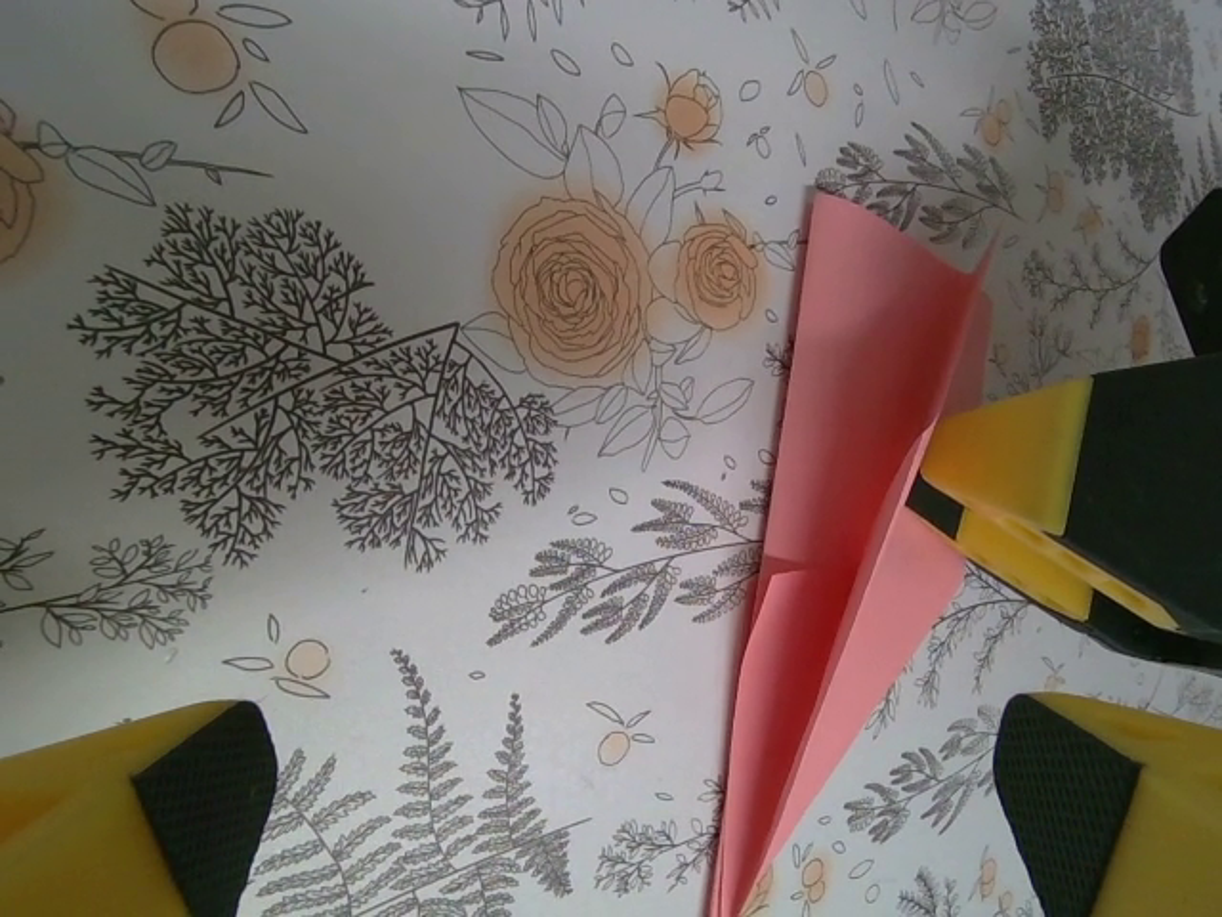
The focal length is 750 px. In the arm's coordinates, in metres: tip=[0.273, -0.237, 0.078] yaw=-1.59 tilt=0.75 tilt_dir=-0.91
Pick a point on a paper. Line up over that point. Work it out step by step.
Paper: at (892, 323)
Where the gripper would land: (437, 635)
Error right in the picture ≈ 0.136 m
Error up in the picture ≈ 0.071 m
Picture right, in the arm's axes = (cos(yaw), sin(yaw)) = (cos(-1.59), sin(-1.59)) = (-0.019, -1.000)
Picture up, in the arm's axes = (-sin(yaw), cos(yaw)) = (1.000, -0.019)
Move = error right * picture right + error up * picture up = 0.136 * (-0.019, -1.000) + 0.071 * (1.000, -0.019) = (0.068, -0.137) m
Goal = tip + move = (0.273, -0.237) + (0.068, -0.137) = (0.341, -0.374) m
Length of the move = sqrt(0.068^2 + (-0.137)^2) = 0.153 m
Already lined up (within 0.02 m)? 0.153 >= 0.02, so no
